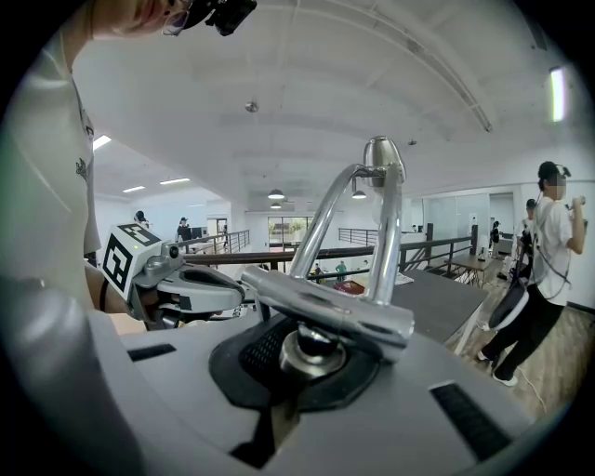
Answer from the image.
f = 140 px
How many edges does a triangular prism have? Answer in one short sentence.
A triangular prism has nine edges.
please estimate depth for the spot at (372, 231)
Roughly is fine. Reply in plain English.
The spot at (372, 231) is at a depth of 20 feet.
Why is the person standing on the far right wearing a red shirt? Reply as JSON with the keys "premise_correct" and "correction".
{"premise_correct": false, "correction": "The person on the far right is wearing a white shirt, not a red one."}
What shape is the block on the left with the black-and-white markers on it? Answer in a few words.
Roughly a cube
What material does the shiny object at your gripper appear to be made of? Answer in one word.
Metal
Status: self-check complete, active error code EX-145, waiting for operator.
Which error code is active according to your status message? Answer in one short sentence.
The active error code is EX-145.
